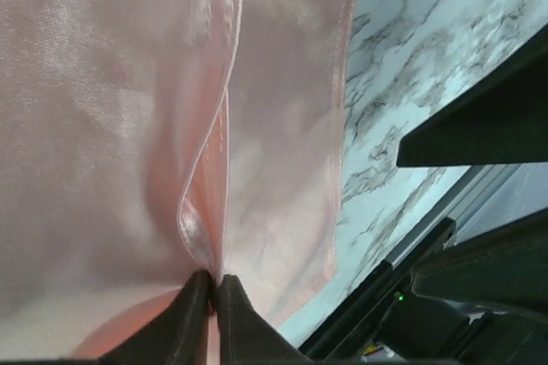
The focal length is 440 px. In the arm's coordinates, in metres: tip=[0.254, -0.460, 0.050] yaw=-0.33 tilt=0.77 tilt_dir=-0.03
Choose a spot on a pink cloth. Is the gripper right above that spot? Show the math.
Pink cloth: at (107, 128)
Where the gripper would land: (170, 244)
Error right in the image ≈ -0.016 m
Error up in the image ≈ 0.052 m
Image right, in the arm's axes = (cos(yaw), sin(yaw)) = (cos(-0.33), sin(-0.33)) = (0.946, -0.324)
Image up, in the arm's axes = (-sin(yaw), cos(yaw)) = (0.324, 0.946)
Move = error right × image right + error up × image up = -0.016 × (0.946, -0.324) + 0.052 × (0.324, 0.946) = (0.002, 0.054) m
Target = tip + move = (0.254, -0.460) + (0.002, 0.054) = (0.256, -0.406) m
Length of the move = √(0.002² + 0.054²) = 0.054 m
Lined up (within 0.02 m)? 0.054 ≥ 0.02, so no
